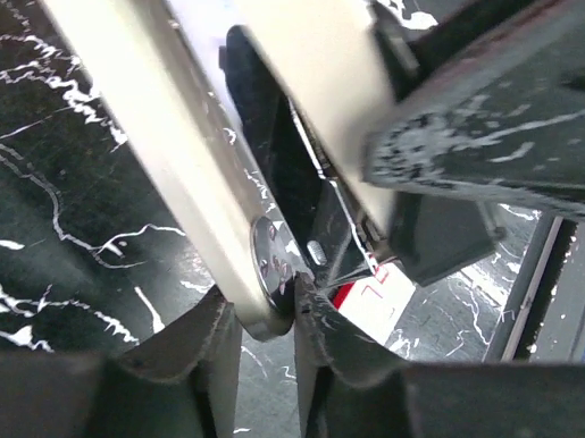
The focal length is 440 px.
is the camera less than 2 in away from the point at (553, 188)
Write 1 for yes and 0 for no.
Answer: 0
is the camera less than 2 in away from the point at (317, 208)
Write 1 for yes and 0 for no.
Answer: 0
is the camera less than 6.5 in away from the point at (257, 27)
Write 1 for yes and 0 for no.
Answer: 1
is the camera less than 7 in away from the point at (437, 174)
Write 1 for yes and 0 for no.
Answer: 1
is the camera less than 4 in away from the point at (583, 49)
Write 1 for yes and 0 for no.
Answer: 1
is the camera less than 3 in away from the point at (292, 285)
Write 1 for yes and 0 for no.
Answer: 0
